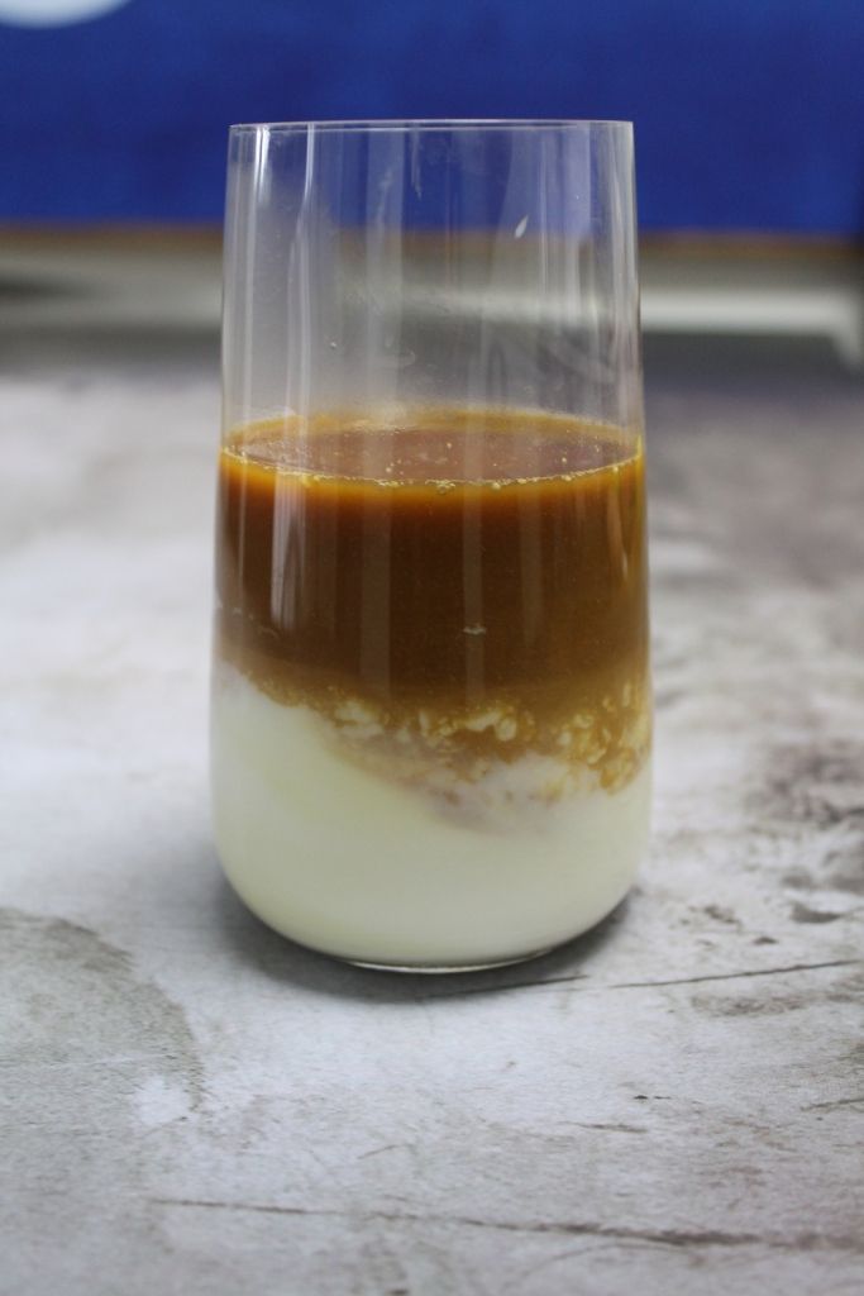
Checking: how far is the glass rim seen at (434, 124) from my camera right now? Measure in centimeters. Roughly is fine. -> 37cm.
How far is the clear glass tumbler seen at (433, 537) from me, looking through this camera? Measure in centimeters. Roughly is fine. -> 38cm.
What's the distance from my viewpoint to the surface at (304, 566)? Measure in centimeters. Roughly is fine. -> 38cm.
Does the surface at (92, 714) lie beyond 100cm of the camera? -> No.
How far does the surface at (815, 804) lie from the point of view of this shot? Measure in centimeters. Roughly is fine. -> 47cm.
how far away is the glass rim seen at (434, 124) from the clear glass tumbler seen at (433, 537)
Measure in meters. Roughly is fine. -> 0.06m.
